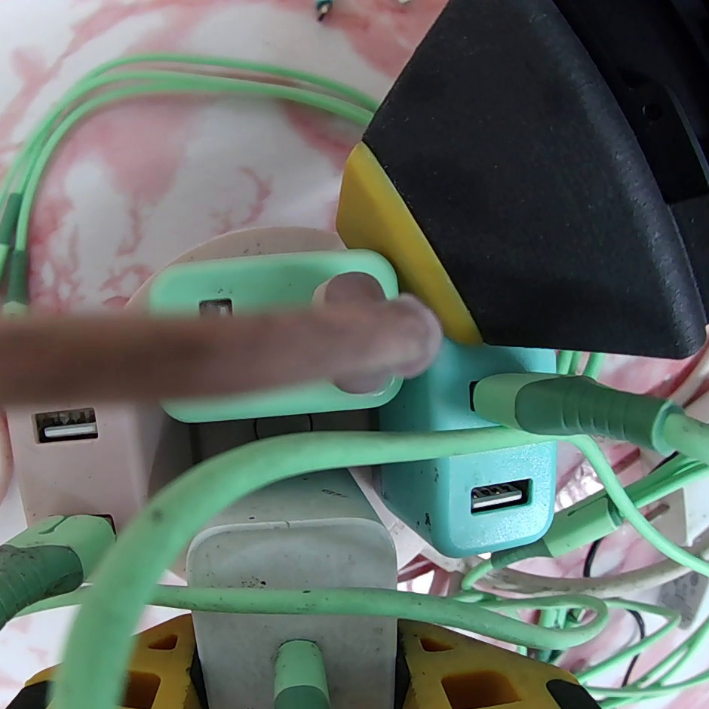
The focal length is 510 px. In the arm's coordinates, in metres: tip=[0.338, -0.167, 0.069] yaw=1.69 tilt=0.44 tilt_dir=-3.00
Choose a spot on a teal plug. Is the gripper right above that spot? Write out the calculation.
Teal plug: at (471, 481)
Where the gripper would land: (272, 623)
Gap right in the image: about 0.034 m
Gap up in the image: about 0.030 m
Image right, in the arm's axes = (cos(yaw), sin(yaw)) = (cos(1.69), sin(1.69)) = (-0.119, 0.993)
Image up, in the arm's axes = (-sin(yaw), cos(yaw)) = (-0.993, -0.119)
Move = gap right * image right + gap up * image up = 0.034 * (-0.119, 0.993) + 0.030 * (-0.993, -0.119) = (-0.034, 0.030) m
Goal = tip + move = (0.338, -0.167) + (-0.034, 0.030) = (0.304, -0.137) m
Length of the move = sqrt((-0.034)^2 + 0.030^2) = 0.045 m
Lined up (within 0.02 m)? 0.045 >= 0.02, so no
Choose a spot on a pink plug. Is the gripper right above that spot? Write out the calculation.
Pink plug: at (72, 452)
Where the gripper would land: (272, 623)
Gap right in the image: about -0.034 m
Gap up in the image: about 0.035 m
Image right, in the arm's axes = (cos(yaw), sin(yaw)) = (cos(1.69), sin(1.69)) = (-0.119, 0.993)
Image up, in the arm's axes = (-sin(yaw), cos(yaw)) = (-0.993, -0.119)
Move = gap right * image right + gap up * image up = -0.034 * (-0.119, 0.993) + 0.035 * (-0.993, -0.119) = (-0.031, -0.038) m
Goal = tip + move = (0.338, -0.167) + (-0.031, -0.038) = (0.307, -0.205) m
Length of the move = sqrt((-0.031)^2 + (-0.038)^2) = 0.049 m
Lined up (within 0.02 m)? 0.049 >= 0.02, so no
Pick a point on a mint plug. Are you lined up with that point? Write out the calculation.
Mint plug: at (268, 278)
Where the gripper would land: (272, 623)
Gap right in the image: about 0.000 m
Gap up in the image: about 0.064 m
Image right, in the arm's axes = (cos(yaw), sin(yaw)) = (cos(1.69), sin(1.69)) = (-0.119, 0.993)
Image up, in the arm's axes = (-sin(yaw), cos(yaw)) = (-0.993, -0.119)
Move = gap right * image right + gap up * image up = 0.000 * (-0.119, 0.993) + 0.064 * (-0.993, -0.119) = (-0.064, -0.008) m
Goal = tip + move = (0.338, -0.167) + (-0.064, -0.008) = (0.274, -0.175) m
Length of the move = sqrt((-0.064)^2 + (-0.008)^2) = 0.064 m
Lined up (within 0.02 m)? 0.064 >= 0.02, so no
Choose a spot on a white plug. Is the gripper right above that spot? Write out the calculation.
White plug: at (291, 558)
Where the gripper would land: (272, 623)
Gap right in the image: about 0.003 m
Gap up in the image: about 0.022 m
Image right, in the arm's axes = (cos(yaw), sin(yaw)) = (cos(1.69), sin(1.69)) = (-0.119, 0.993)
Image up, in the arm's axes = (-sin(yaw), cos(yaw)) = (-0.993, -0.119)
Move = gap right * image right + gap up * image up = 0.003 * (-0.119, 0.993) + 0.022 * (-0.993, -0.119) = (-0.022, 0.000) m
Goal = tip + move = (0.338, -0.167) + (-0.022, 0.000) = (0.316, -0.167) m
Length of the move = sqrt((-0.022)^2 + 0.000^2) = 0.022 m
Lined up (within 0.02 m)? 0.022 >= 0.02, so no
